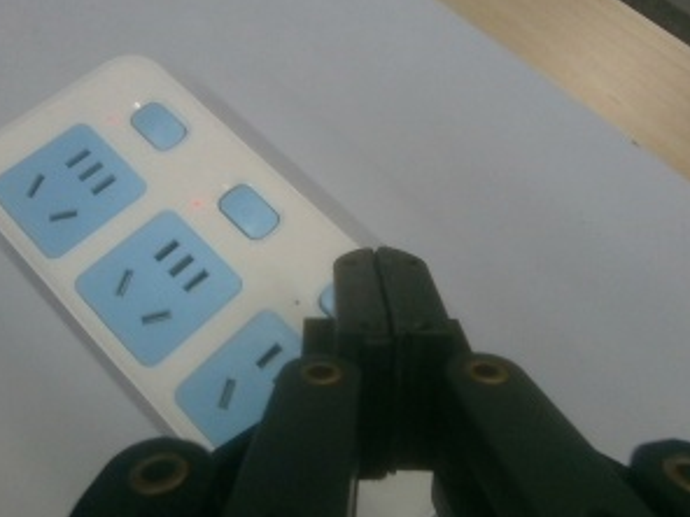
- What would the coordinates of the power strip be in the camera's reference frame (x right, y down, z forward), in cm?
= (-5.7, -0.2, 14.3)
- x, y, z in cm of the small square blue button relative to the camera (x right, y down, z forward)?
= (-2.4, -1.3, 15.0)
